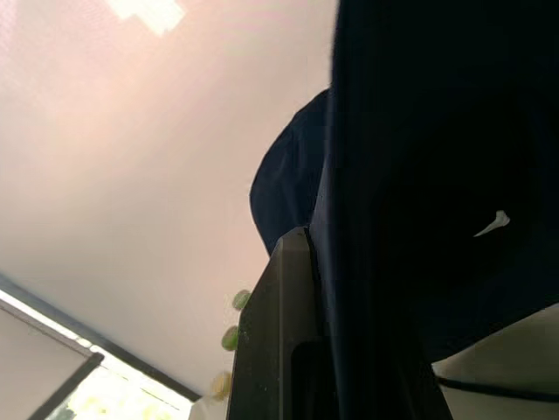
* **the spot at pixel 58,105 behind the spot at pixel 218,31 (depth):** 8.7 centimetres
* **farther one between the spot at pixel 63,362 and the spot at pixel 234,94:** the spot at pixel 63,362
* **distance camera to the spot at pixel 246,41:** 52.2 centimetres
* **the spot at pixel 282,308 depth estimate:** 6.4 centimetres
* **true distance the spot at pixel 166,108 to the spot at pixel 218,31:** 15.5 centimetres
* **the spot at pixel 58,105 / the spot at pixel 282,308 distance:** 70.2 centimetres
